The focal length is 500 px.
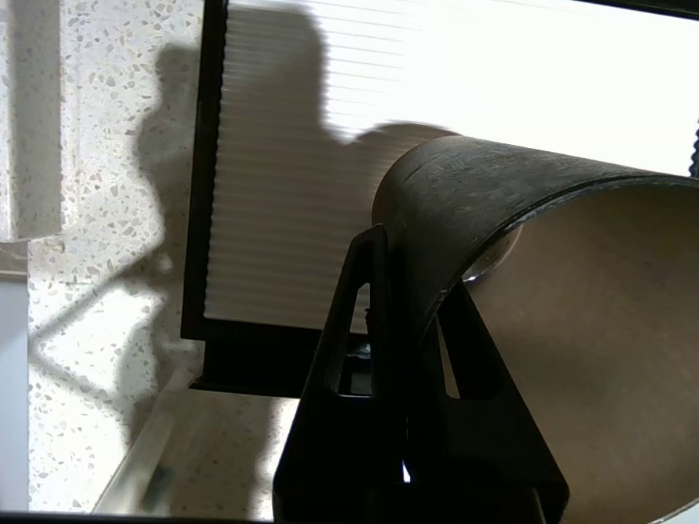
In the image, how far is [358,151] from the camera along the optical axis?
0.203m

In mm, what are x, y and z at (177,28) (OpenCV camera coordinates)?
(-87, -119, 255)

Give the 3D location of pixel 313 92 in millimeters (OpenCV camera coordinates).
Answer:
(-14, -67, 200)

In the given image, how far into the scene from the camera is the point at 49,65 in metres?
0.246

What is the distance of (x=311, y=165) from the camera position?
0.203 meters

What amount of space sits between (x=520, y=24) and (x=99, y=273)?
0.236m

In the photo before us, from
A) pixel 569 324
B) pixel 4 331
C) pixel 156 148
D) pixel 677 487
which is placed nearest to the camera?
pixel 677 487

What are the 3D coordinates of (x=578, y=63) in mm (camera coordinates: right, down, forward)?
(93, -81, 202)

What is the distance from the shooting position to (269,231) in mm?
205

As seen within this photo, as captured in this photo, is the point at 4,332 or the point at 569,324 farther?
the point at 4,332

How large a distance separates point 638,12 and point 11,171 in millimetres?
275

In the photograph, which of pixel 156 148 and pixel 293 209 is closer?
pixel 293 209

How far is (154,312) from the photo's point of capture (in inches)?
10.75

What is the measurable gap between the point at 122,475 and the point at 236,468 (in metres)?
0.062

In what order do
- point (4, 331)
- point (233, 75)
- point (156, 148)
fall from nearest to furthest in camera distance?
point (233, 75)
point (156, 148)
point (4, 331)

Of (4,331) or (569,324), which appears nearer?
(569,324)

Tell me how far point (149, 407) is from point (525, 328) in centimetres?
21.0

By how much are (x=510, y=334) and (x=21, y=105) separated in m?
0.232

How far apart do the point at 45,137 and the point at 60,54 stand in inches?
1.77

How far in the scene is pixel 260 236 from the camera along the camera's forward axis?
8.08 inches

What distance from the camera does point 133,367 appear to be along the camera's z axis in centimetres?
27.6

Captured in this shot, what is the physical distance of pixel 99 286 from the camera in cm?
27.0

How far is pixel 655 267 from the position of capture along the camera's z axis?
143 millimetres
